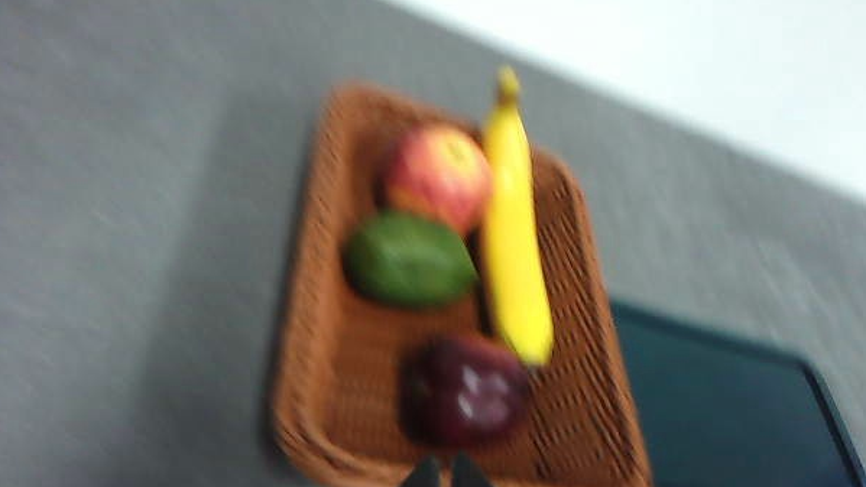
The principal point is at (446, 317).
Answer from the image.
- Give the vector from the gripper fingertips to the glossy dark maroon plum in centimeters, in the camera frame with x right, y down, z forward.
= 0.9, 0.3, 20.2
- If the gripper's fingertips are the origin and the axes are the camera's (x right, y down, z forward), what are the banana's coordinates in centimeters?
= 4.2, -4.4, 28.0
